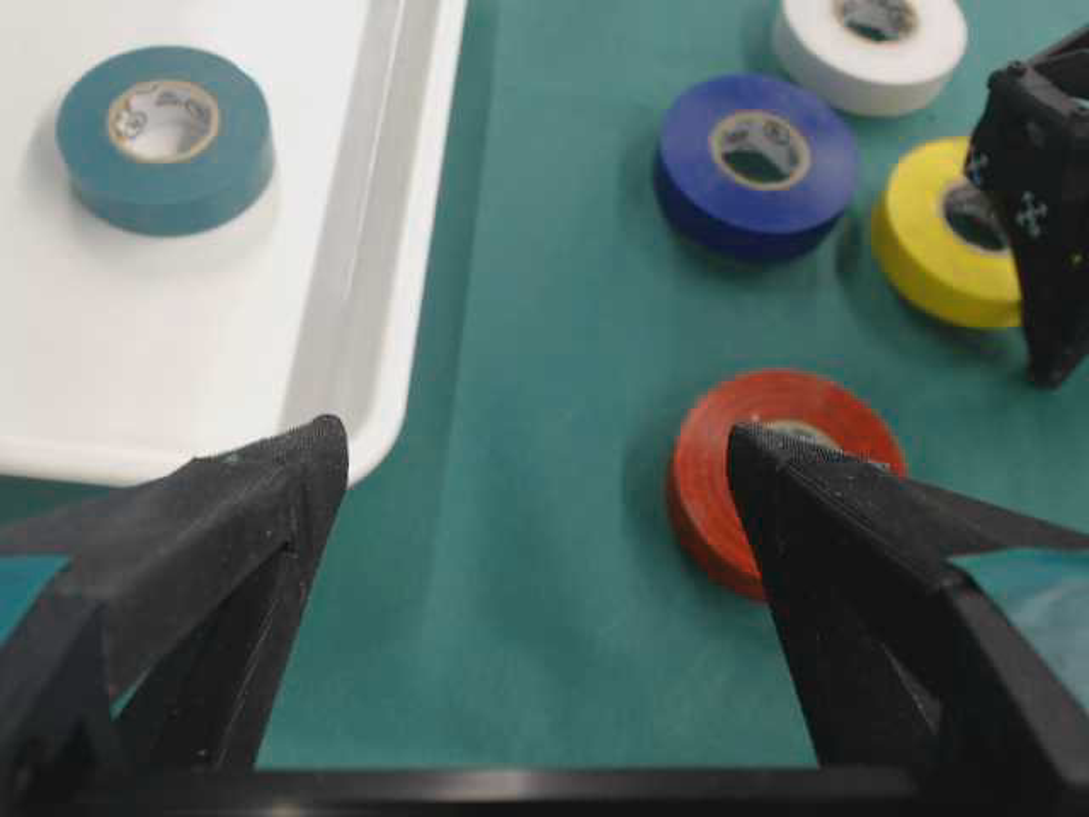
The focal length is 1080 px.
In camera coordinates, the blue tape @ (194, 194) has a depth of 35.6 cm.
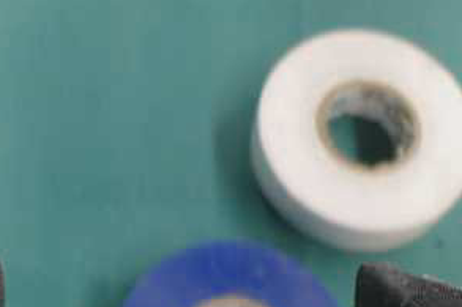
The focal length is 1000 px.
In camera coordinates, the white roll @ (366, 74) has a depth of 34.9 cm.
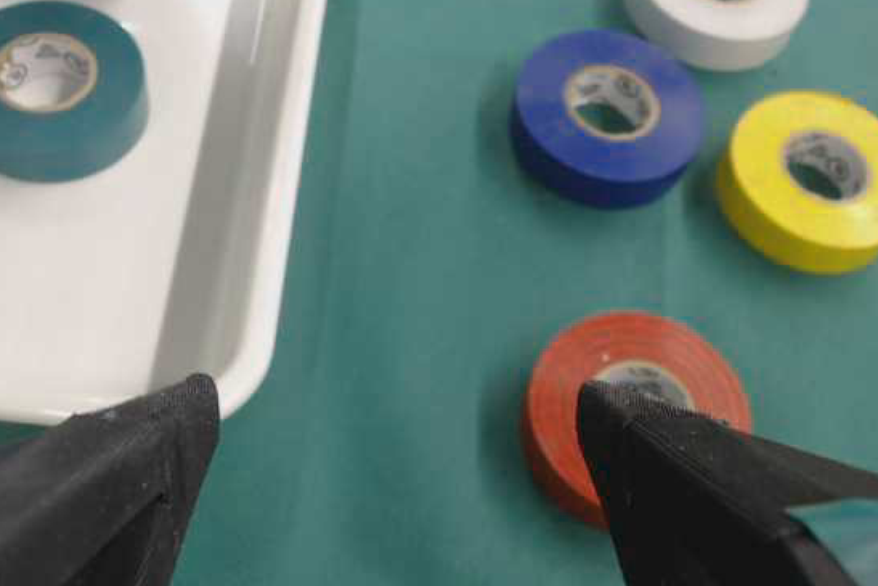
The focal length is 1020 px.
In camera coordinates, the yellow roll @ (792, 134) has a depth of 39.4 cm.
